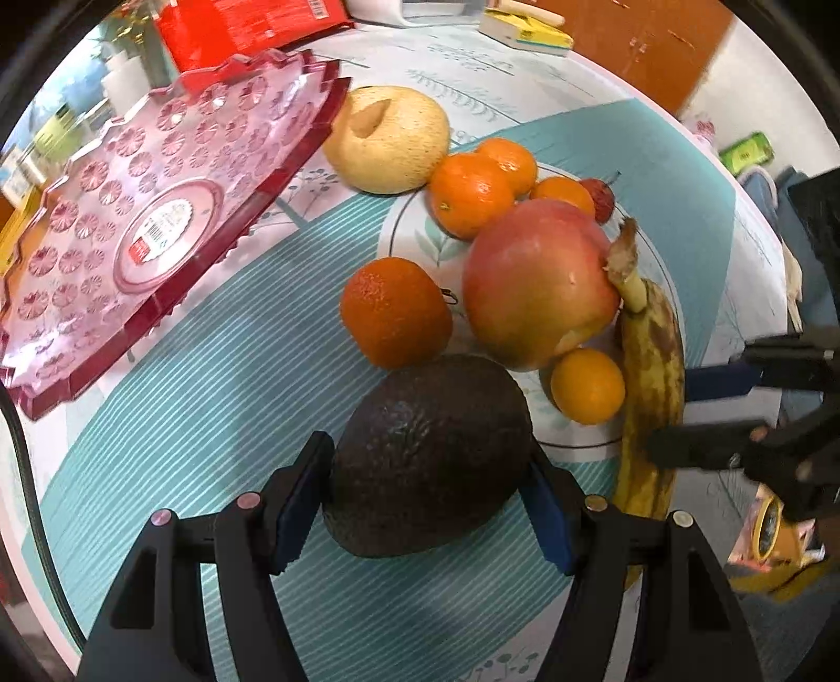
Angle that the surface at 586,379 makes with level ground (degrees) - 29 deg
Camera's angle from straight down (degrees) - 21 deg
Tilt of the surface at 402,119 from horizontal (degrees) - 20 deg
